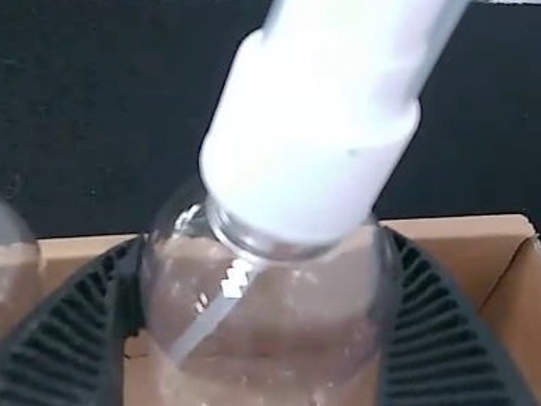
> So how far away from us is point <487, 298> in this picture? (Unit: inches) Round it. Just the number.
7
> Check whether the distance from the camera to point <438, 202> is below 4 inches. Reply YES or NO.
NO
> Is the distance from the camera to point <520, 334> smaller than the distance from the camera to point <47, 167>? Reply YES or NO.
YES
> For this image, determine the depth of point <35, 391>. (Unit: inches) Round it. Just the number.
4
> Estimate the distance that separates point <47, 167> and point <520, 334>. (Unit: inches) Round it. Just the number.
6
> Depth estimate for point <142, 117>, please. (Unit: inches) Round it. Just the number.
9
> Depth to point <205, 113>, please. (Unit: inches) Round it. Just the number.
9
